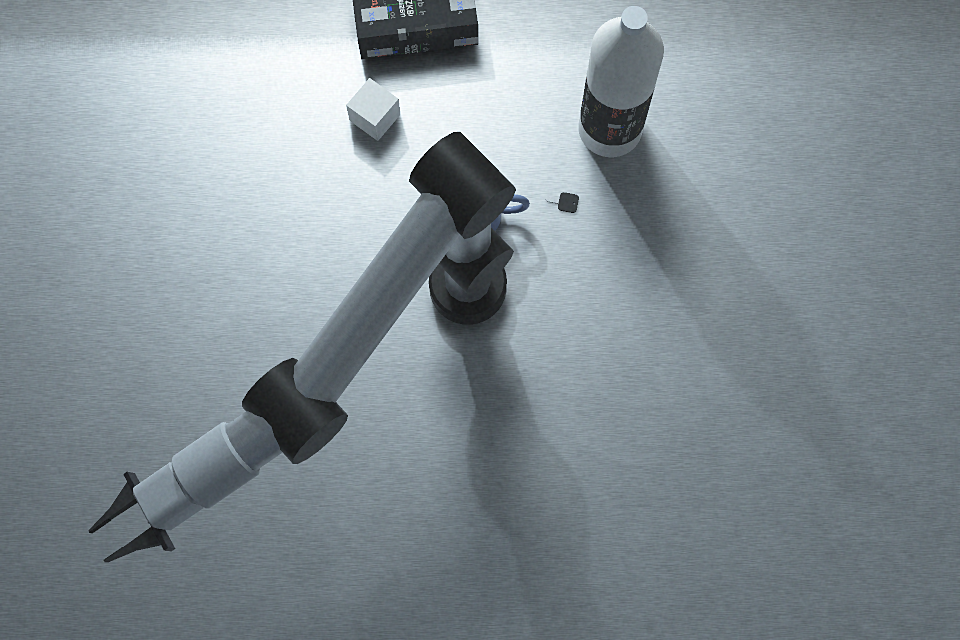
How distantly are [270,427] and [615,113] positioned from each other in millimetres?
615

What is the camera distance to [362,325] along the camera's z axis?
57.20 inches

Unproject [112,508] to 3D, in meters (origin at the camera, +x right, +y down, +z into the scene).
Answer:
(-0.400, 0.205, 1.507)

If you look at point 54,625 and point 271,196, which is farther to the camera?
point 271,196

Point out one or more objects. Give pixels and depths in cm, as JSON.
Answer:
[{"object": "cube", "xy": [373, 109], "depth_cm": 185.1}]

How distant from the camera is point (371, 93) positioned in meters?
1.86

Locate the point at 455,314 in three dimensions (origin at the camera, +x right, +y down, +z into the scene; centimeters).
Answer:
(-3.2, -0.7, 179.0)

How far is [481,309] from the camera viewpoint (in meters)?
1.79

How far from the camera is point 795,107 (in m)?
1.91

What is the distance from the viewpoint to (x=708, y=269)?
1842mm

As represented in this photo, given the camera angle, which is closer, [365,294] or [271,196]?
[365,294]

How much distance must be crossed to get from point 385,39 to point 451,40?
94mm

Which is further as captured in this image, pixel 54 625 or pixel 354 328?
pixel 54 625

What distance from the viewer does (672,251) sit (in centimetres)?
184.9

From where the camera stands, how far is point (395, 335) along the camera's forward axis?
181.7 centimetres

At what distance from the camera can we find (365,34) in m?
1.87

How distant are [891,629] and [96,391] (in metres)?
1.05

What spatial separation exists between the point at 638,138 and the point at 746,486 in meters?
0.49
